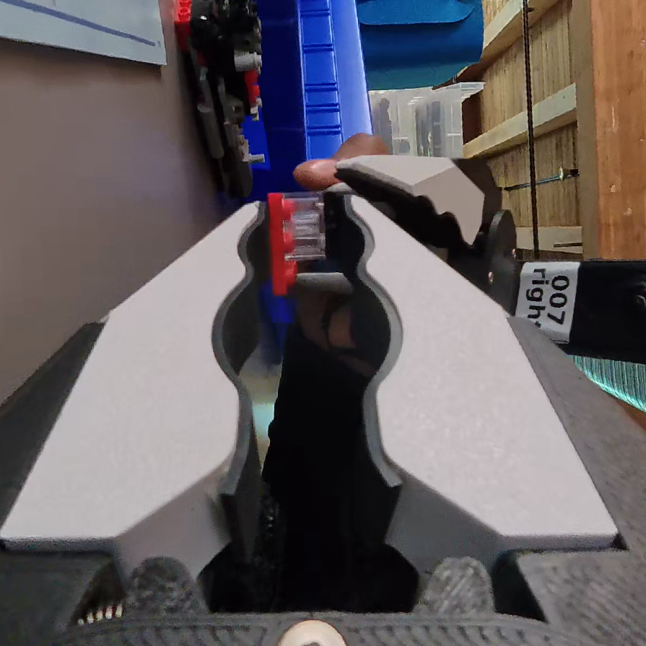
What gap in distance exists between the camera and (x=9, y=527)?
67mm

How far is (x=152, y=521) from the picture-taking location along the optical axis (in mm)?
67

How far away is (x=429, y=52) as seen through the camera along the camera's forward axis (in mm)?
636

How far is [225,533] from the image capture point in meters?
0.076

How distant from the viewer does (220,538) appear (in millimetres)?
76

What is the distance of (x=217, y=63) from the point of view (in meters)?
0.242

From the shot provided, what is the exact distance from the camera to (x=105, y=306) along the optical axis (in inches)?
5.49

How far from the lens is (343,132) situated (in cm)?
43.0
